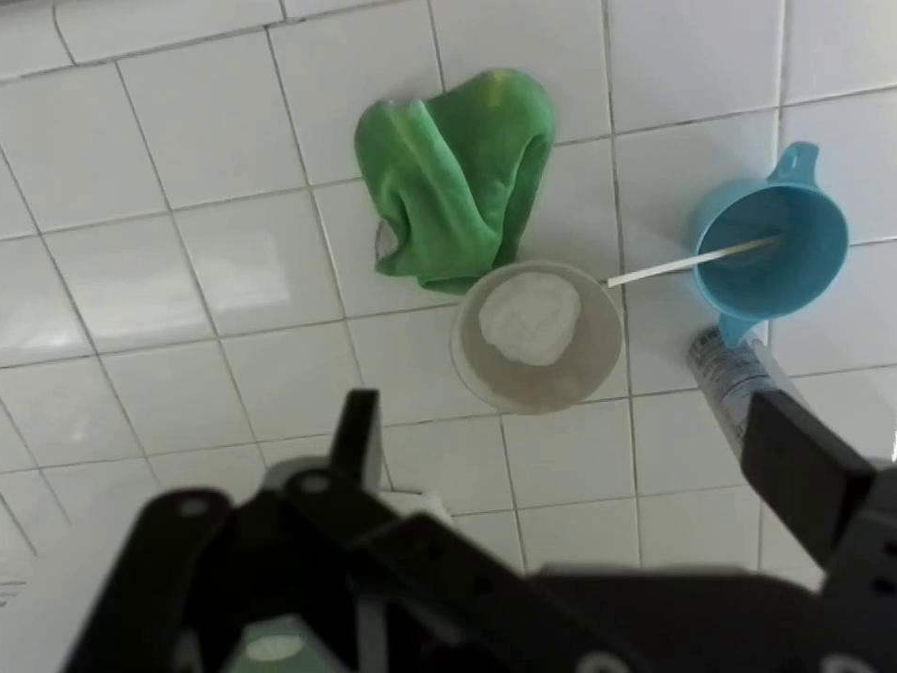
0.2 m of clearance, enough for the off-white bowl at (524,389)?
a. Yes b. No
Answer: a.
Checking: how far is the green cloth at (454,150) from my camera right now?
a. 0.257 m b. 0.481 m
Answer: b.
Can you tell whether the green cloth at (454,150) is broader than 0.07 m?
a. No b. Yes
Answer: b.
What distance is there between the green cloth at (454,150) and the off-white bowl at (524,389)?
a. 0.116 m b. 0.191 m c. 0.313 m d. 0.513 m
Answer: b.
